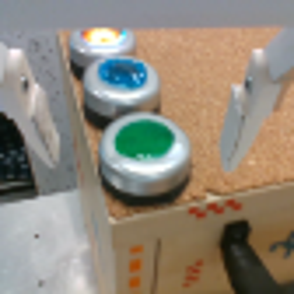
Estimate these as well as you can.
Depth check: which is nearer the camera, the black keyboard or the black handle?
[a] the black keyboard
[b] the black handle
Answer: b
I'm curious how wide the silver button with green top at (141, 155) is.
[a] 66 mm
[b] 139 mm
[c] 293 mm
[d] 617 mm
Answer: a
